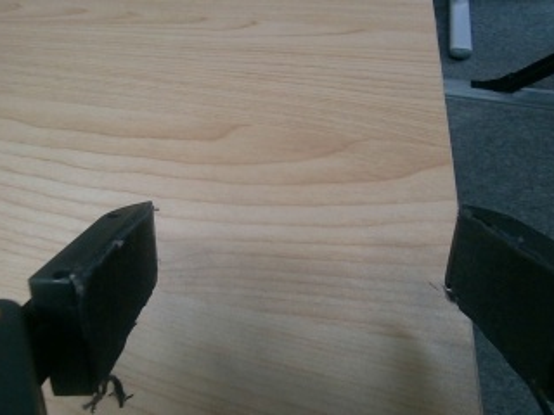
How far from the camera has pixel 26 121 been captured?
6.92 inches

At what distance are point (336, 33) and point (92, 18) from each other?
0.519 ft

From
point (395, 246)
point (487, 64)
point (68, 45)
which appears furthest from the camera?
point (487, 64)

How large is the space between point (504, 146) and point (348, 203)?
1.088m

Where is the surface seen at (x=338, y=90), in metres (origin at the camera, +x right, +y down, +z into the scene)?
(0.031, -0.059, 0.190)

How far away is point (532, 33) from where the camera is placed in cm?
134.4

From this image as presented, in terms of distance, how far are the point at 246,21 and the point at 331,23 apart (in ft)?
0.173

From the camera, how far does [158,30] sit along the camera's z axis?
23.0 centimetres

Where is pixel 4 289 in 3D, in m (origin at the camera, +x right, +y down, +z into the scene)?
(-0.091, 0.028, 0.122)

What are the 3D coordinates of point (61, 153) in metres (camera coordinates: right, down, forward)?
(-0.095, -0.024, 0.163)

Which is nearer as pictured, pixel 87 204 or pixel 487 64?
pixel 87 204

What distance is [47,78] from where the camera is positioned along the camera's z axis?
198mm

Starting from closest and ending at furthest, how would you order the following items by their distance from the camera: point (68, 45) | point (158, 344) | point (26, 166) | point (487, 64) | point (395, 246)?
point (158, 344), point (395, 246), point (26, 166), point (68, 45), point (487, 64)

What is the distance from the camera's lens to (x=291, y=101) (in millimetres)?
185

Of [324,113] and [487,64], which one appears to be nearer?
[324,113]

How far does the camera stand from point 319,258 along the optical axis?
13.1cm

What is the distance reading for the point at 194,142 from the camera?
16.6 centimetres

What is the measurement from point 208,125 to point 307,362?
0.113 meters

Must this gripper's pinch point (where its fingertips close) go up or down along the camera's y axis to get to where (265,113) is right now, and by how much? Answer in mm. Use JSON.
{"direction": "up", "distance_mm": 51}

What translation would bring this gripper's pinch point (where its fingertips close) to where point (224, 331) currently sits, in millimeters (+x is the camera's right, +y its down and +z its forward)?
(-21, 32, 2)

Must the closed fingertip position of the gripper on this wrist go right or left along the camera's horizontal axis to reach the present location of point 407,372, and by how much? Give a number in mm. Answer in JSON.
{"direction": "right", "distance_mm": 32}

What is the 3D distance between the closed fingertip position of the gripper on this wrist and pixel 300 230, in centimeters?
2.5

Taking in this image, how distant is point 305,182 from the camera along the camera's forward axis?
0.152 meters

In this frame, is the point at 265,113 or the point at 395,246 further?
the point at 265,113

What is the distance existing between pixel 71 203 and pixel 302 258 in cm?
9.2

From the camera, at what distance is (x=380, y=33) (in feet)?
0.738
